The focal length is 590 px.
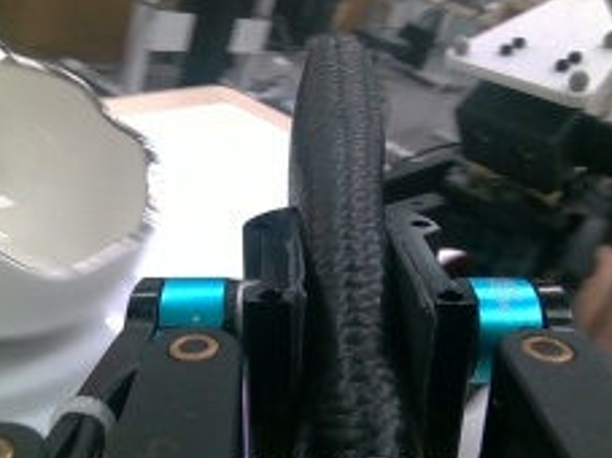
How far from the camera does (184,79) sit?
4.781ft

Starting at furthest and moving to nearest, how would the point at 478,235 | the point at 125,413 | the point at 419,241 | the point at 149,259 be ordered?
the point at 149,259
the point at 478,235
the point at 419,241
the point at 125,413

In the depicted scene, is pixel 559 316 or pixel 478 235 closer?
pixel 559 316

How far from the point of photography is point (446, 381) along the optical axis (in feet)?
0.270

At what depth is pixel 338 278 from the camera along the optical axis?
97mm

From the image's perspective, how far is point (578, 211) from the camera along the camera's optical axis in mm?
219

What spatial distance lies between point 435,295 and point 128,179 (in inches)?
8.65

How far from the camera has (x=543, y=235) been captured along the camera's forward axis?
0.217 m

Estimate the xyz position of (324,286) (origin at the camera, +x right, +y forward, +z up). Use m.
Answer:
(0.003, 0.096, -0.010)

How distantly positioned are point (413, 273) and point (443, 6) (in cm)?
412.2

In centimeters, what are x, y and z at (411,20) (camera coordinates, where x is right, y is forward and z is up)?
(69.8, 399.5, 139.3)

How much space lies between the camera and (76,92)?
0.920 feet

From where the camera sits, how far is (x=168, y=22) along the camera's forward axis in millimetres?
2219

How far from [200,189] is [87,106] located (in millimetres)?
177

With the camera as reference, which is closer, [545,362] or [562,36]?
[545,362]

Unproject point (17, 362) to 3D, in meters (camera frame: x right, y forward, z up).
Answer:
(-0.120, 0.236, -0.055)

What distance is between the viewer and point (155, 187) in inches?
10.48

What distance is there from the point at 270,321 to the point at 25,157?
0.788 ft

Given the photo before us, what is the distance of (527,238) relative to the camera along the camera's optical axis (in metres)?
0.219

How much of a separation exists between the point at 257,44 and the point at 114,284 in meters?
2.759

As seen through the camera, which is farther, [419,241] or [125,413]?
[419,241]

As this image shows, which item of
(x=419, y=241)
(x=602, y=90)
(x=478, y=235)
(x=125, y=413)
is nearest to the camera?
(x=125, y=413)

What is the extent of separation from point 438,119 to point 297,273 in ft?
12.825
